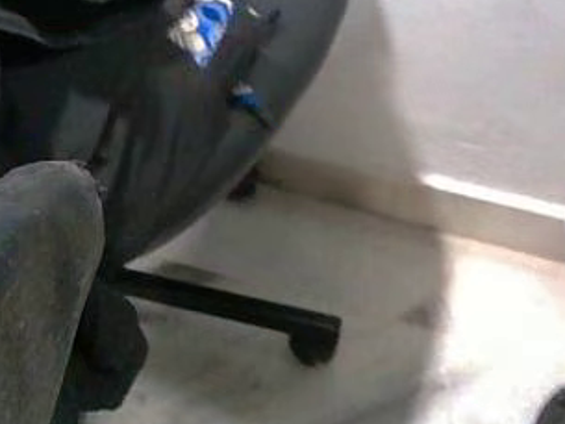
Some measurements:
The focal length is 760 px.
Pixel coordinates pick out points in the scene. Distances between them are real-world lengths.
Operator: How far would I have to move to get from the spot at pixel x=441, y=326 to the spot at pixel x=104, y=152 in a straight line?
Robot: 24.0 inches
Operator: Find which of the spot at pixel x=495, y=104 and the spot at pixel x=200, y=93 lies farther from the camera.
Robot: the spot at pixel x=495, y=104
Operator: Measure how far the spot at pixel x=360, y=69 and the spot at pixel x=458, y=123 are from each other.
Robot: 5.3 inches
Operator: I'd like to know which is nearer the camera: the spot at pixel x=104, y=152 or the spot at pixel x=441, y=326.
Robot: the spot at pixel x=104, y=152
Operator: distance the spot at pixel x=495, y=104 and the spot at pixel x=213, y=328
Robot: 16.7 inches
